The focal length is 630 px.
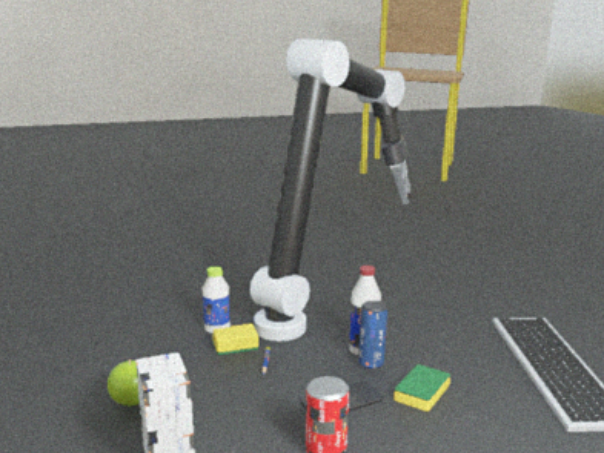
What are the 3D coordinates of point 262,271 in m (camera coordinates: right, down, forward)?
(-0.086, 0.099, 1.395)

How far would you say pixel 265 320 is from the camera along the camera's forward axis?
1393 mm

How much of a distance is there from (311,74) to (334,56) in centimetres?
5.9

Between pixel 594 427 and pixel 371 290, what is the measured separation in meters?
0.49

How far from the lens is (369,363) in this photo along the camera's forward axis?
1251mm

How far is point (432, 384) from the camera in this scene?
115.0 cm

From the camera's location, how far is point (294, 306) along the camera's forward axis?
1366mm

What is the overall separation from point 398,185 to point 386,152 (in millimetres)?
98

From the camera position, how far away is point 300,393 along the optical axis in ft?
3.84

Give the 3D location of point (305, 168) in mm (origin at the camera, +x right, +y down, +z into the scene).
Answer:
(8, -121, 1328)

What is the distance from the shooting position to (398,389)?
1136 millimetres

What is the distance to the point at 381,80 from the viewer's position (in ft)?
5.17

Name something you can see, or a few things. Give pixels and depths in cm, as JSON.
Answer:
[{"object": "bottle", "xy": [215, 300], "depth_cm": 138.7}, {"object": "keyboard", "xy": [563, 376], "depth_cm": 119.3}, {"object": "sponge", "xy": [235, 340], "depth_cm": 131.4}, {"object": "box", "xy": [166, 416], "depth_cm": 92.0}]

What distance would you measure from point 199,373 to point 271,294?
8.95 inches

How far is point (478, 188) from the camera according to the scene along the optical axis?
2.75 m
